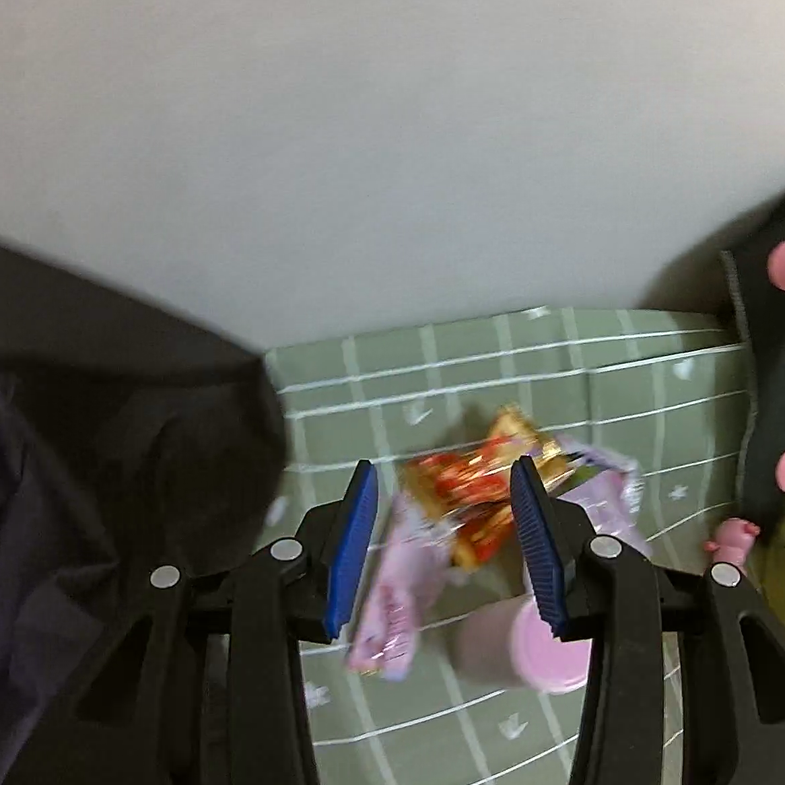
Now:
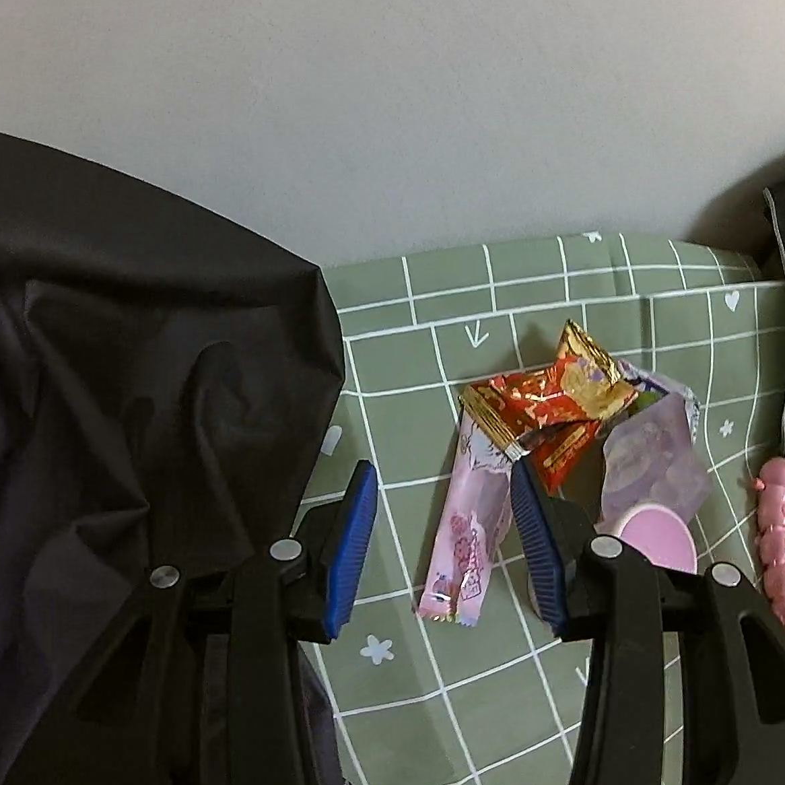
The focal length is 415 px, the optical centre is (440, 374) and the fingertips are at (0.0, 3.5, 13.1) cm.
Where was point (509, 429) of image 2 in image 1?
[442, 505]
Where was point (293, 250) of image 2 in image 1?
[237, 339]
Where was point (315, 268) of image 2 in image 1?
[259, 357]
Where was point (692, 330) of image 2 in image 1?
[639, 400]
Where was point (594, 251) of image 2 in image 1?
[540, 326]
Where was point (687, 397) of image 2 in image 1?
[627, 470]
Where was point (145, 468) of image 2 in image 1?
[114, 529]
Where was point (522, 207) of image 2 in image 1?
[468, 286]
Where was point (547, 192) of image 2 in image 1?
[490, 273]
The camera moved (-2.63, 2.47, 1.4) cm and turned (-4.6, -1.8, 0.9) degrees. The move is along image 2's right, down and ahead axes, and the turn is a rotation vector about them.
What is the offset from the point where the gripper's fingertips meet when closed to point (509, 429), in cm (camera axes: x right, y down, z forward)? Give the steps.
In image 1: (442, 505)
Lens distortion: small
With the camera's turn undone = (442, 505) rotated by (4.6, 1.8, -0.9) degrees = (457, 469)
Disparity in x = 457 − 509 = -52 px
Pixels from centre = 457 − 440 = 17 px
Depth = (focal length × move right − pixels from centre × move ahead) / disparity = (415 × (-2.63) − 17 × 1.4) / (-52) = (-1091.45 − 23.8) / (-52) = -1115.25 / (-52) = 21.4 cm
Right of the camera = (x − centre x) × depth / focal length = (509 − 440) × 21.4 / 415 = 3.6 cm
Down from the camera = (y − centre y) × depth / focal length = (429 − 374) × 21.4 / 415 = 2.8 cm
From the fingertips = (right, down, depth) − fingertips = (3.6, 2.8, 21.4) − (0.0, 3.5, 13.1) = (3.6, -0.7, 8.3) cm
Is that point where the fingertips would close? no
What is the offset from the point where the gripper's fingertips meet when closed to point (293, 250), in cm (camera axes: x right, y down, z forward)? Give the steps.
In image 1: (237, 339)
Lens distortion: too large to triangulate
Depth by eye ≈ 20.0 cm
Right of the camera ≈ -7.7 cm
Down from the camera ≈ -6.4 cm
From the fingertips = (right, down, depth) − fingertips = (-7.7, -6.4, 20.0) − (0.0, 3.5, 13.1) = (-7.7, -9.9, 6.9) cm
Is that point where the fingertips would close? no
